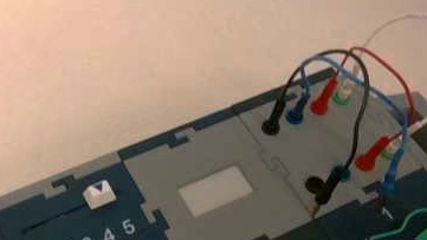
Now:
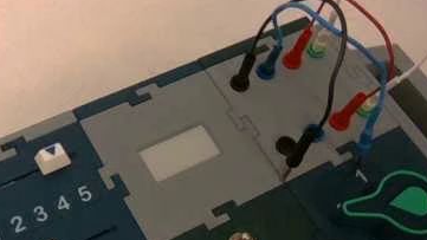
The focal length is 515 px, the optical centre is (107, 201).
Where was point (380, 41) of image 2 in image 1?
[400, 90]
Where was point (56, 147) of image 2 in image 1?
[103, 184]
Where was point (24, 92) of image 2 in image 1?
[68, 136]
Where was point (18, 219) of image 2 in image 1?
out of view
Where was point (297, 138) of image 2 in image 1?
[325, 178]
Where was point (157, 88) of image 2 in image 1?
[194, 131]
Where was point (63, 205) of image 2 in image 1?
[108, 236]
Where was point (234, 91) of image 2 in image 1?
[266, 135]
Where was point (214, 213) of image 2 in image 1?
out of view
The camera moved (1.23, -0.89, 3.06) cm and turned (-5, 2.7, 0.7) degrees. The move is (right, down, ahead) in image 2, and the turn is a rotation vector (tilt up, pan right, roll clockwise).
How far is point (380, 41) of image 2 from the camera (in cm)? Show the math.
In image 1: (400, 90)
Lens distortion: small
Without the rotation = (400, 90) rotated by (5, -2.7, -0.7) degrees = (373, 42)
Disparity in x = 373 - 380 = -7 px, too small to triangulate
Depth by eye ~ 49.3 cm
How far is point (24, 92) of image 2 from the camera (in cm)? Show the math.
In image 1: (68, 136)
Lens distortion: small
Without the rotation = (68, 136) rotated by (5, -2.7, -0.7) degrees = (42, 90)
Disparity in x = 42 - 24 = 18 px
Pixels from centre = 42 - 107 = -65 px
Depth = (focal length * move right - pixels from centre * move ahead) / disparity = (515 * 1.23 - (-65) * 3.06) / 18 = (633.45 - (-198.9)) / 18 = 832.35 / 18 = 46.2 cm
